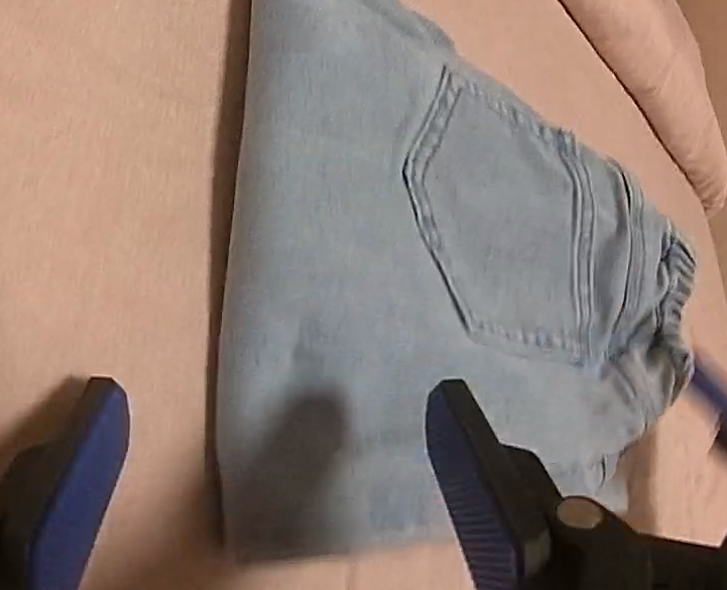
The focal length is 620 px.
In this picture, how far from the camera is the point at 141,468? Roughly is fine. Roughly 11 cm.
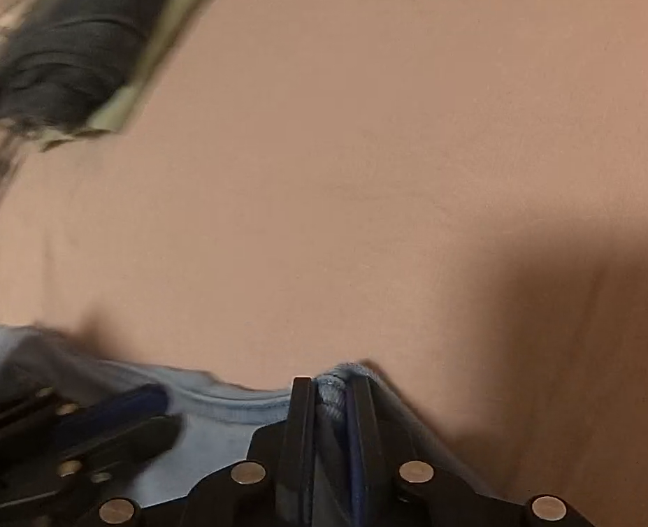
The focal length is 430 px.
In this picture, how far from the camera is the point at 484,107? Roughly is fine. Roughly 12 cm.
